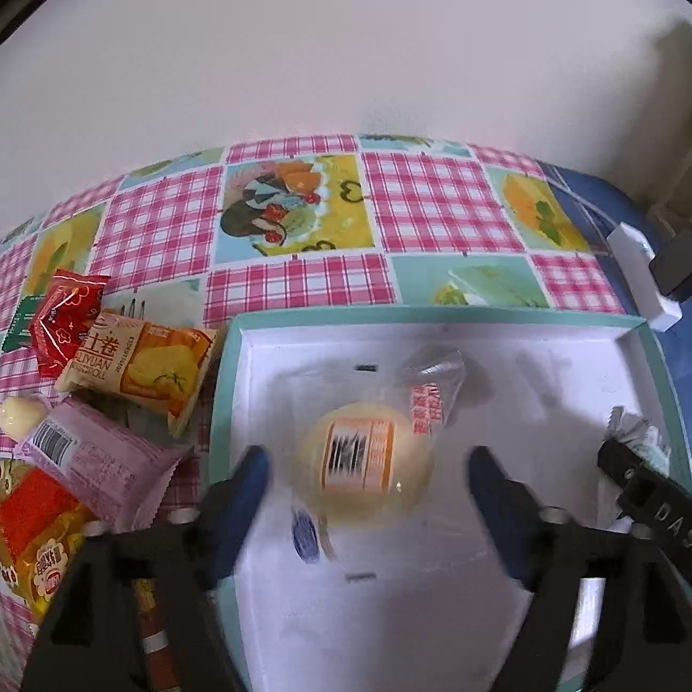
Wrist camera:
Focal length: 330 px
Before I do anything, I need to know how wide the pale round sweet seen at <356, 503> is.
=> Just about 50 millimetres.
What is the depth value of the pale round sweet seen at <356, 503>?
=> About 107 millimetres from the camera.
